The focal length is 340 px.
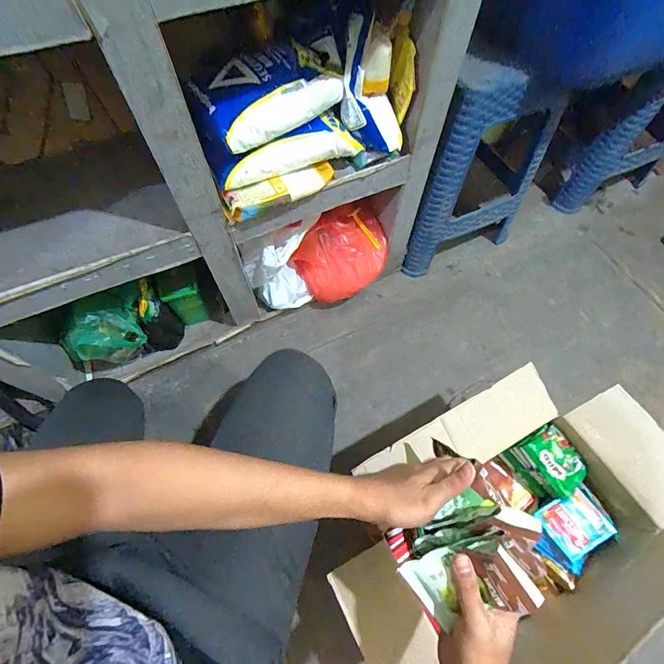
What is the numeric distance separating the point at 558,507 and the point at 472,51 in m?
0.73

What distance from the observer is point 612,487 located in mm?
575

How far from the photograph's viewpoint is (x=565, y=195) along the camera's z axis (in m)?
1.06

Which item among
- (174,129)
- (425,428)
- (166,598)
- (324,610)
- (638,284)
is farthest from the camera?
(638,284)

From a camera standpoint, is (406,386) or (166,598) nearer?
(166,598)

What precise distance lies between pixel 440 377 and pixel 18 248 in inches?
34.14

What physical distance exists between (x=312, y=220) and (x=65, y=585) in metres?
0.65

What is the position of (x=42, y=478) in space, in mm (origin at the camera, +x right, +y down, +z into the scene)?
(-222, 113, 264)

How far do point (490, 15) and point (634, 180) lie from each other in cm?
96.2

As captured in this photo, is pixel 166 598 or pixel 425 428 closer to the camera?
pixel 166 598

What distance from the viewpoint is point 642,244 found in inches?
40.08

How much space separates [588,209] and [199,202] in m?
1.16

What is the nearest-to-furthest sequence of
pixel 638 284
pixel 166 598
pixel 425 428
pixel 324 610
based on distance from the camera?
1. pixel 166 598
2. pixel 425 428
3. pixel 324 610
4. pixel 638 284

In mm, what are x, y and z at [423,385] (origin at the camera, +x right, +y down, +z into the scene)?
(223, 131, 832)

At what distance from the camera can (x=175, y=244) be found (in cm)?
56.3

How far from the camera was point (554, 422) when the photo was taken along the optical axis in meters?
0.61

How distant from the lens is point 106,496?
290mm

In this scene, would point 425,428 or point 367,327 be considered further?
point 367,327

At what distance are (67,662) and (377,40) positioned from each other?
2.494 feet

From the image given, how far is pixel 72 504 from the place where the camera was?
274 millimetres

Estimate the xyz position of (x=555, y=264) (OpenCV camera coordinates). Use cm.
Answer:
(66.2, -20.1, 101.8)

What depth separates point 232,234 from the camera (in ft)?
1.97

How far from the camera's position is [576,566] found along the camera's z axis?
20.39 inches
